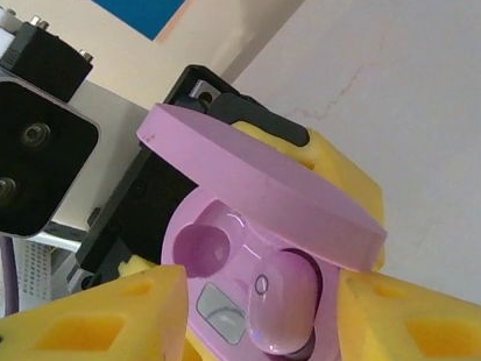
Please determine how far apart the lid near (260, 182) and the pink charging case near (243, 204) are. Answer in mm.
I'd say 4 millimetres.
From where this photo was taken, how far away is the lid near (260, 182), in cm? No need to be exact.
The camera is 7 centimetres from the lid near (260, 182).
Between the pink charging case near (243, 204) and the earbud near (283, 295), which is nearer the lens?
The nearer one is the pink charging case.
